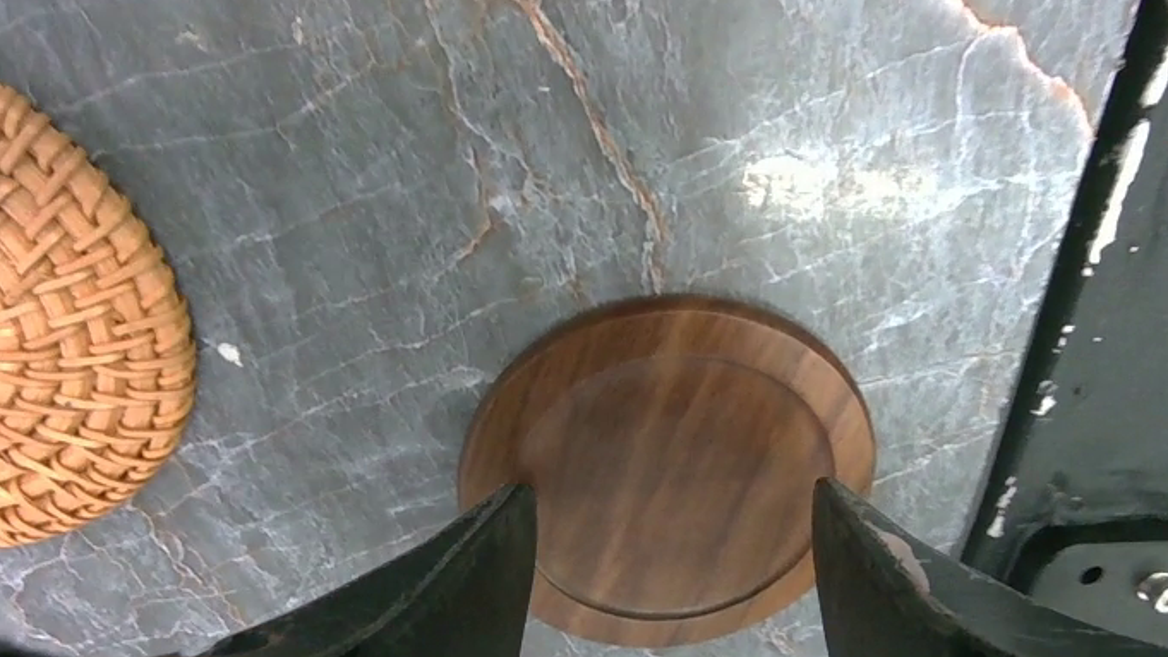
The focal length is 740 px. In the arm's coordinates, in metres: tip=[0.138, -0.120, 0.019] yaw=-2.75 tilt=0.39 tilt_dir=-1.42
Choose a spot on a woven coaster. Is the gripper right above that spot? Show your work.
Woven coaster: pixel (66, 319)
Where the gripper would land: (667, 475)
Offset right in the picture ≈ -0.101 m
Offset up in the picture ≈ 0.042 m
Picture right, in the arm's axes = (cos(yaw), sin(yaw)) = (cos(-2.75), sin(-2.75)) = (-0.924, -0.382)
Picture up, in the arm's axes = (-sin(yaw), cos(yaw)) = (0.382, -0.924)
Move = offset right × picture right + offset up × picture up = -0.101 × (-0.924, -0.382) + 0.042 × (0.382, -0.924) = (0.109, 0.000) m
New position = tip + move = (0.138, -0.120) + (0.109, 0.000) = (0.247, -0.120) m
Length of the move = √(0.109² + 0.000²) = 0.109 m
Lined up (within 0.02 m)? 0.109 ≥ 0.02, so no
